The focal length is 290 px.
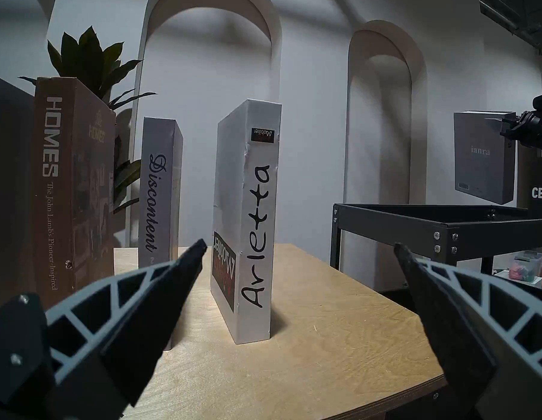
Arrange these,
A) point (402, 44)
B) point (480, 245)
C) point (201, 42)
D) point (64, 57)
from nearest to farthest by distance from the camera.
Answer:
point (480, 245), point (64, 57), point (201, 42), point (402, 44)

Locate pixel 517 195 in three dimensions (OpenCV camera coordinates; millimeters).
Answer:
(2899, -127, 2934)

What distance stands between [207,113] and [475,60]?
249.9 centimetres

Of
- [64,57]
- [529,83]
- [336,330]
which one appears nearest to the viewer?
[336,330]

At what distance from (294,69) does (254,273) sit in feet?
5.522

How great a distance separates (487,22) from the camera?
262.2 cm

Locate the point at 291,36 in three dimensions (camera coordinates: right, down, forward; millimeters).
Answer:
(112, -1082, 1689)

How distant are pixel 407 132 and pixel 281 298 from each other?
7.528 ft

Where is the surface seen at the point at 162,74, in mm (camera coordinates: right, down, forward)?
(-658, -791, 1655)

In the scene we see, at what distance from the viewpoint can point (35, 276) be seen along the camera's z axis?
0.853 ft

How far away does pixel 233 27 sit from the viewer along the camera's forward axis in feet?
5.754

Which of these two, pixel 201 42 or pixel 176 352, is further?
pixel 201 42

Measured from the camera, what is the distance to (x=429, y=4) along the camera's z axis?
204.9 cm

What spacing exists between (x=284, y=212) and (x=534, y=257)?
187.1 centimetres

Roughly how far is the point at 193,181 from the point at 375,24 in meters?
1.775

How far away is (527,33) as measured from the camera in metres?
2.776

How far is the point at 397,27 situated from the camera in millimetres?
1962

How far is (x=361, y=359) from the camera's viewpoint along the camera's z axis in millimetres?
302

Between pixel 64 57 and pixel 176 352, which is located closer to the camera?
pixel 176 352

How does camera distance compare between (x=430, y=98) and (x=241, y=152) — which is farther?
(x=430, y=98)

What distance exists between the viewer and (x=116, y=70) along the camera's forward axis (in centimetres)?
120.5

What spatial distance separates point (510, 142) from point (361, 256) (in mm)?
1716

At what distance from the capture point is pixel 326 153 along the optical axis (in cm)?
184.8
